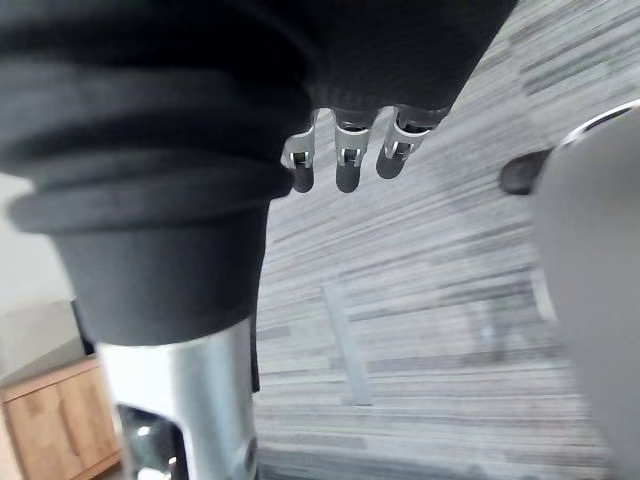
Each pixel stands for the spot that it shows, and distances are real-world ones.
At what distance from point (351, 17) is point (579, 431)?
0.713m

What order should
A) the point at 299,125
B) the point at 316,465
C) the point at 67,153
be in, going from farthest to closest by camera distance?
the point at 316,465, the point at 299,125, the point at 67,153

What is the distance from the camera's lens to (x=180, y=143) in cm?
5.0

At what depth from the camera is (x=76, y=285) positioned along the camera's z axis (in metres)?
0.056

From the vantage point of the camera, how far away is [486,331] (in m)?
0.568

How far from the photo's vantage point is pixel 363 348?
746mm

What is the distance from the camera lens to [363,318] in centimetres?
73.1

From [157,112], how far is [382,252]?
64.9 centimetres

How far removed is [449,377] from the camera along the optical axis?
625mm

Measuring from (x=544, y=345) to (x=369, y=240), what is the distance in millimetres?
366

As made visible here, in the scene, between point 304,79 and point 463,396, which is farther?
point 463,396

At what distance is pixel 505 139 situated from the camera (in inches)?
19.77

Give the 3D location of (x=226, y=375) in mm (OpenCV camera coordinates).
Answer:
(-18, 25, 62)

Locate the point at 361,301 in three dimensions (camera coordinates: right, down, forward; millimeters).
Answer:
(118, 119, 727)

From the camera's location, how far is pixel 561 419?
0.515 m

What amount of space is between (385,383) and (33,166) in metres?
0.784

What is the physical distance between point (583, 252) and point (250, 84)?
24.1cm

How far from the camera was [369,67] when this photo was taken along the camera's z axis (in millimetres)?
73

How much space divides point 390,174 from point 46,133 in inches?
6.40

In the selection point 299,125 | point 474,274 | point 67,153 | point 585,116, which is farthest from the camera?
point 474,274

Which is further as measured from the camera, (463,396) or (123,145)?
(463,396)

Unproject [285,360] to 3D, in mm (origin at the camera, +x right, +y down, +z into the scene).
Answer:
(-83, 334, 934)
